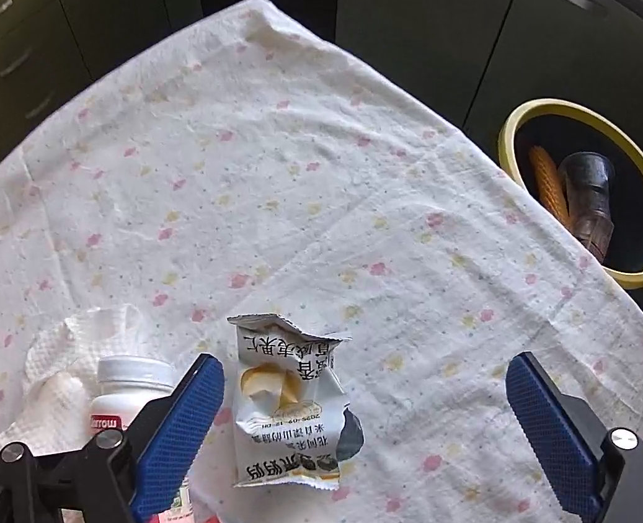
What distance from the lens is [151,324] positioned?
200mm

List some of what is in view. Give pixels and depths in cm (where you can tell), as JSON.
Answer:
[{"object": "crumpled white tissue", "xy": [72, 353], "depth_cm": 17.3}, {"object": "white flowered cloth", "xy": [252, 173], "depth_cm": 24.3}, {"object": "torn silver snack wrapper", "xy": [289, 415], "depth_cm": 15.9}, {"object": "white pill bottle", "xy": [128, 409]}]

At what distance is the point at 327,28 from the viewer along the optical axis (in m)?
0.866

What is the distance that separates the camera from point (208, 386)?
104 millimetres

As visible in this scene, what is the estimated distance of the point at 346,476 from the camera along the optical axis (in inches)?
6.57

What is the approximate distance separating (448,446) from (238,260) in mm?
153

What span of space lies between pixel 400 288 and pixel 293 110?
15.3 centimetres

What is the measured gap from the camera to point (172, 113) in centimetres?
26.6

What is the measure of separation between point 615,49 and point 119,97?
2.365 feet

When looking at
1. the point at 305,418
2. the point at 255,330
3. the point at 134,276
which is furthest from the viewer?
the point at 134,276

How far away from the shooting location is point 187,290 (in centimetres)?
20.9

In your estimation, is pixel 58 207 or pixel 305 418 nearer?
pixel 305 418

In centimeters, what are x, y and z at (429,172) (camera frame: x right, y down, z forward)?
(7.2, -6.0, 24.4)

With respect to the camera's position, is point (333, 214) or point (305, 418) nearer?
point (305, 418)

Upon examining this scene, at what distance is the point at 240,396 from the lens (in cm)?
16.4

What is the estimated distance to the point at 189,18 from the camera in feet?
3.891

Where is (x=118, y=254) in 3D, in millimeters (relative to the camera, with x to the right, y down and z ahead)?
(-129, -4, 218)

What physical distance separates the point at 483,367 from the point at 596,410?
8.4cm
